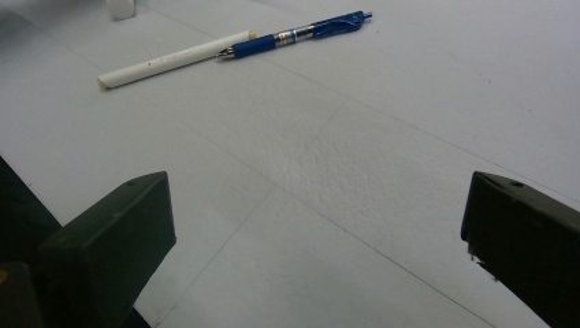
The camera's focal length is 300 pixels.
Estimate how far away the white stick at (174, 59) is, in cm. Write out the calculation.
Actual size ≈ 14.7 cm
Edges: (98, 83), (254, 36)
Apparent size = √((254 - 98)² + (83 - 36)²) = 163 px
Depth = focal length × actual size / apparent size = 300 × 14.7 / 163 = 27.1 cm
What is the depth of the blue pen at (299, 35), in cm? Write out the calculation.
Actual size ≈ 14.6 cm
Edges: (219, 57), (370, 17)
Apparent size = √((370 - 219)² + (57 - 17)²) = 156 px
Depth = focal length × actual size / apparent size = 300 × 14.6 / 156 = 28.1 cm
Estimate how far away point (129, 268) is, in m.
0.07
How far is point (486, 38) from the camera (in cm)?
24.9
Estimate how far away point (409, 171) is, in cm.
19.3
